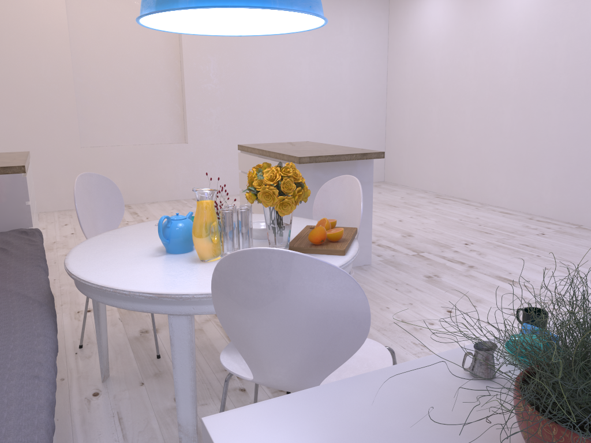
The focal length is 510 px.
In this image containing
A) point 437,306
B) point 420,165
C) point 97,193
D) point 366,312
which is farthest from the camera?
point 420,165

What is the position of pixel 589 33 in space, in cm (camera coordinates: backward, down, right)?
(-462, -170, 265)

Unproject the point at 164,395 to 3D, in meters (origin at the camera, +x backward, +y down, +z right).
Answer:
(-2.13, 0.72, -0.55)

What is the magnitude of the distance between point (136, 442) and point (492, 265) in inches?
111

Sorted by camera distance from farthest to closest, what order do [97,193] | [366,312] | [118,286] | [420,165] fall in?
1. [420,165]
2. [97,193]
3. [118,286]
4. [366,312]

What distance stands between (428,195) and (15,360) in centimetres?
569

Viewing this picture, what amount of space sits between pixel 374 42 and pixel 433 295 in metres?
4.98

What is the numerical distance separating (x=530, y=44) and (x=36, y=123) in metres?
5.27

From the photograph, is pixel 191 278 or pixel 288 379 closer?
pixel 288 379

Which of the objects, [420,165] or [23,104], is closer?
[23,104]

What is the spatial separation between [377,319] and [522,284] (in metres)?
1.17

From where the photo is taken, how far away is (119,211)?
2.82 metres

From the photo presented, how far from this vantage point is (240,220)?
1.79 m

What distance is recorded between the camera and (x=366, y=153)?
344 cm

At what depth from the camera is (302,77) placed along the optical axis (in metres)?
6.82

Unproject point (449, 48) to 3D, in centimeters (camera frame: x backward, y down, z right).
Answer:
(-621, -210, 187)

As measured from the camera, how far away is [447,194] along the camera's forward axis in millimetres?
6524

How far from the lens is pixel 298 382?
4.32 ft

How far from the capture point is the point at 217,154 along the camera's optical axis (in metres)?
6.53

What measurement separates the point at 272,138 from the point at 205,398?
16.6ft

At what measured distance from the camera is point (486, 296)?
3148 mm

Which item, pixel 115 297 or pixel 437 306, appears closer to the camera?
pixel 115 297

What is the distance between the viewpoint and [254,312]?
1287mm
